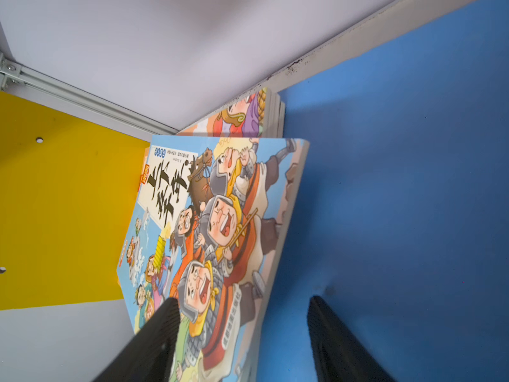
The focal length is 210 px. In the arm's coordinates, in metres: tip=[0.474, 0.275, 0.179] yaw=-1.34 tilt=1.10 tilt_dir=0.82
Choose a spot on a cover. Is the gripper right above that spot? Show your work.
Cover: at (210, 222)
Going straight down, the gripper lands at: (241, 309)
Offset right in the image ≈ -0.029 m
Offset up in the image ≈ 0.042 m
Image right, in the arm's axes = (cos(yaw), sin(yaw)) = (cos(-1.34), sin(-1.34)) = (0.229, -0.973)
Image up, in the arm's axes = (-sin(yaw), cos(yaw)) = (0.973, 0.229)
Move = offset right * image right + offset up * image up = -0.029 * (0.229, -0.973) + 0.042 * (0.973, 0.229) = (0.034, 0.038) m
Goal = tip + move = (0.474, 0.275) + (0.034, 0.038) = (0.508, 0.313) m
Length of the move = sqrt(0.034^2 + 0.038^2) = 0.051 m
Lined up (within 0.02 m)? 0.051 >= 0.02, so no
